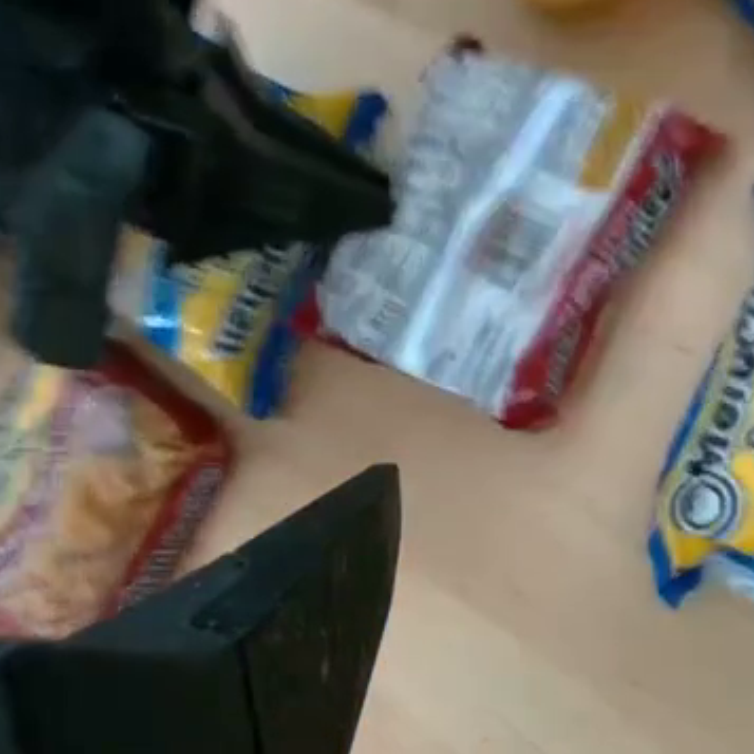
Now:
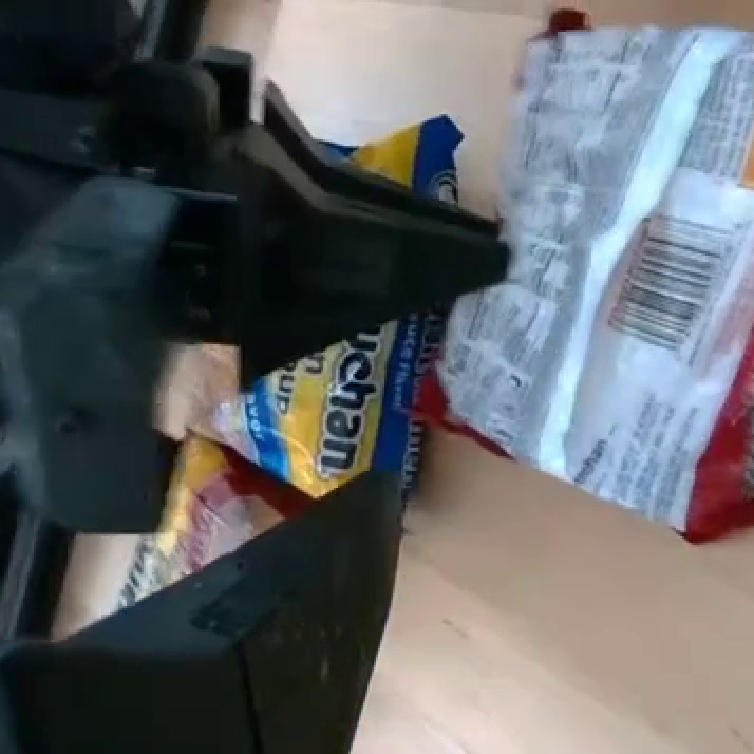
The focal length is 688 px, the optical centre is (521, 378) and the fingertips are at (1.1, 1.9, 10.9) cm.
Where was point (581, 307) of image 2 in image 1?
[449, 250]
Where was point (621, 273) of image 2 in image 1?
[481, 231]
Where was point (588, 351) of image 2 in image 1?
[449, 283]
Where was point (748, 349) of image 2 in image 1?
[559, 296]
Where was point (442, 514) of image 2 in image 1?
[298, 413]
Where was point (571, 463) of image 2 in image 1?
[424, 362]
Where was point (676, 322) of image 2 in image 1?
[514, 271]
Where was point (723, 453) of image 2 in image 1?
[533, 365]
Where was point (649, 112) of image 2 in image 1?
[517, 123]
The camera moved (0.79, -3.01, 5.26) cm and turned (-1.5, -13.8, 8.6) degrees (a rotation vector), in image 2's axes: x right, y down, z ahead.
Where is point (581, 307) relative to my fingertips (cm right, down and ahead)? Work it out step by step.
In image 1: (449, 250)
Lens distortion: small
Without the rotation = (449, 250) rotated by (1.5, 13.8, -8.6) degrees = (595, 231)
Parallax in y = 231 − 307 = -76 px
Pixels from centre = 231 − 378 = -147 px
Depth = (focal length × move down − pixels from centre × move ahead) / parallax = (688 × (-3.01) − (-147) × 5.26) / (-76) = (-2070.88 − (-773.22)) / (-76) = -1297.66 / (-76) = 17.1 cm
Right of the camera = (x − centre x) × depth / focal length = (581 − 521) × 17.1 / 688 = 1.5 cm
Down from the camera = (y − centre y) × depth / focal length = (307 − 378) × 17.1 / 688 = -1.8 cm
Offset = (right, down, depth) − fingertips = (1.5, -1.8, 17.1) − (1.1, 1.9, 10.9) = (0.4, -3.7, 6.2) cm
Is that point where the fingertips would close? no
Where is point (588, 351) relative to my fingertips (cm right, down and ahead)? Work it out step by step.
In image 1: (449, 283)
Lens distortion: small
Without the rotation = (449, 283) rotated by (1.5, 13.8, -8.6) degrees = (600, 264)
Parallax in y = 264 − 351 = -87 px
Pixels from centre = 264 − 378 = -114 px
Depth = (focal length × move down − pixels from centre × move ahead) / parallax = (688 × (-3.01) − (-114) × 5.26) / (-87) = (-2070.88 − (-599.64)) / (-87) = -1471.24 / (-87) = 16.9 cm
Right of the camera = (x − centre x) × depth / focal length = (588 − 521) × 16.9 / 688 = 1.6 cm
Down from the camera = (y − centre y) × depth / focal length = (351 − 378) × 16.9 / 688 = -0.7 cm
Offset = (right, down, depth) − fingertips = (1.6, -0.7, 16.9) − (1.1, 1.9, 10.9) = (0.5, -2.6, 6.0) cm
Is that point where the fingertips would close? no
